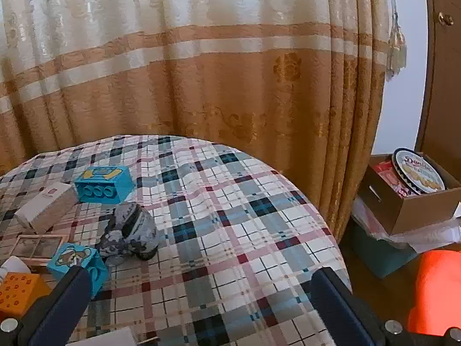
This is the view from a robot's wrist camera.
Before I do anything, I need to know how wide the blue bear block near column 100, row 184 is. Give it in cm. A rough figure will do. My estimate is 5 centimetres.
